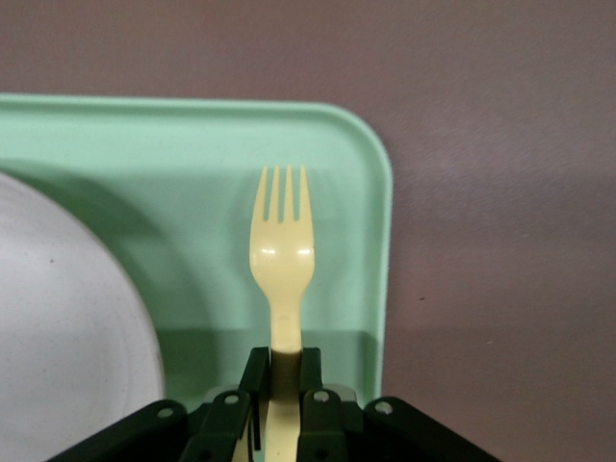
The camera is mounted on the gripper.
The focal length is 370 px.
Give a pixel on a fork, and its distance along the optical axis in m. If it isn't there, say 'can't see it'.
x=281, y=241, 0.15 m

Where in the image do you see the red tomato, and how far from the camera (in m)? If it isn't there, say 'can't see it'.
can't see it

